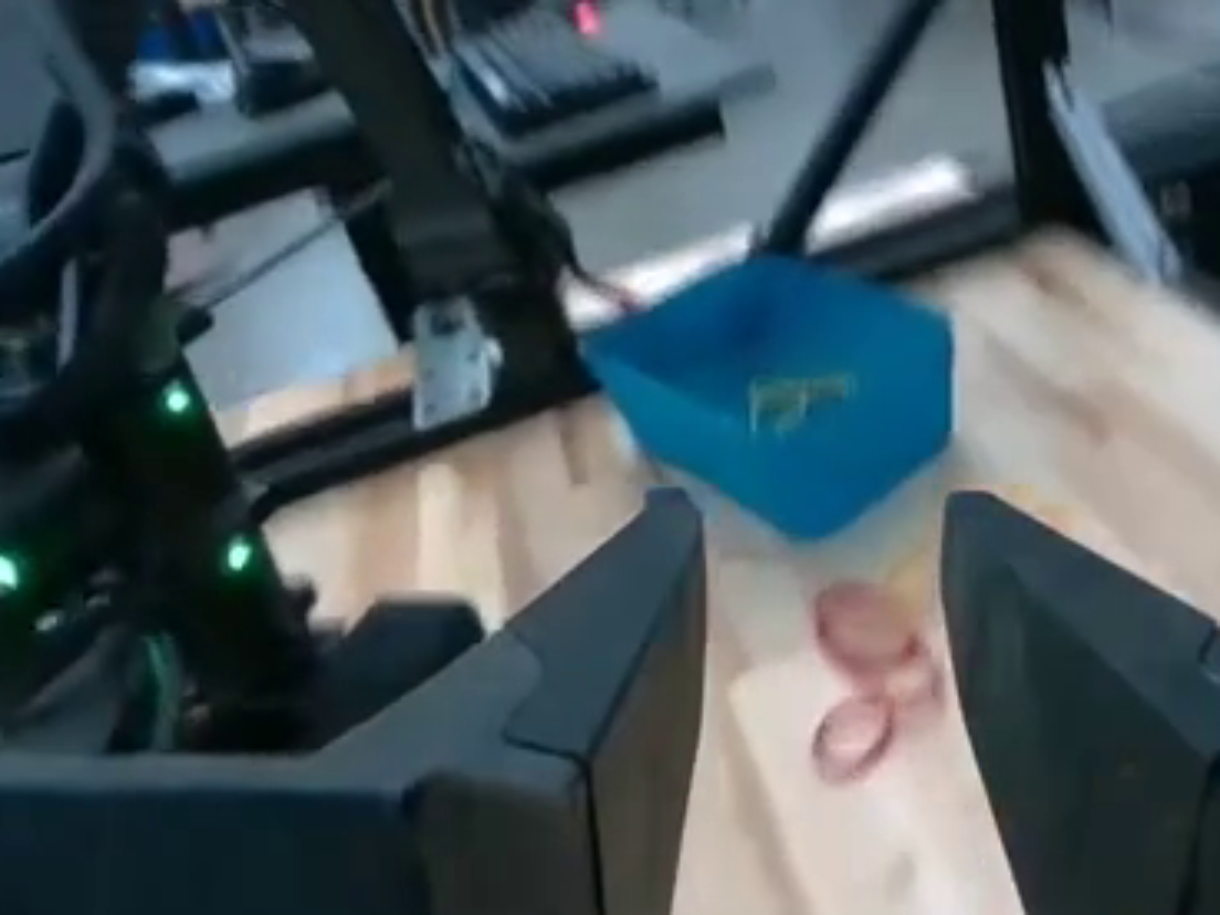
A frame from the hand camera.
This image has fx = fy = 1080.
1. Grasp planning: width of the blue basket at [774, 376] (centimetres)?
16.6 centimetres.
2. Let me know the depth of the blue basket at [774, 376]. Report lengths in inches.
25.5 inches.
